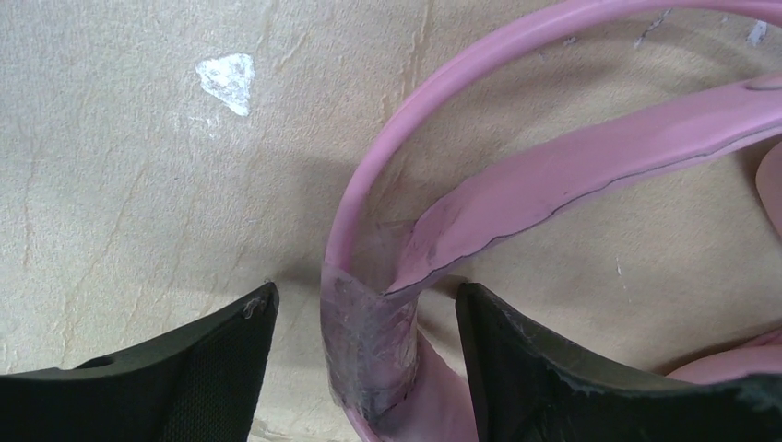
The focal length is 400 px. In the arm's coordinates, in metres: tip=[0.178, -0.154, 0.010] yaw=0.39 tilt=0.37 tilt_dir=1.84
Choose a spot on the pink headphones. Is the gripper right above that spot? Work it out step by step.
Pink headphones: pixel (397, 389)
Spot straight below the gripper: (376, 291)
Gap right in the picture ≈ 0.007 m
Gap up in the picture ≈ -0.013 m
Picture right, in the arm's axes = (cos(yaw), sin(yaw)) = (cos(0.39), sin(0.39)) = (0.925, 0.380)
Picture up, in the arm's axes = (-sin(yaw), cos(yaw)) = (-0.380, 0.925)
Move = gap right * picture right + gap up * picture up = 0.007 * (0.925, 0.380) + (-0.013) * (-0.380, 0.925) = (0.011, -0.009) m
New position = tip + move = (0.178, -0.154) + (0.011, -0.009) = (0.189, -0.163) m
Distance to move = sqrt(0.011^2 + (-0.009)^2) = 0.014 m
Lined up (within 0.02 m)? 0.014 < 0.02, so yes
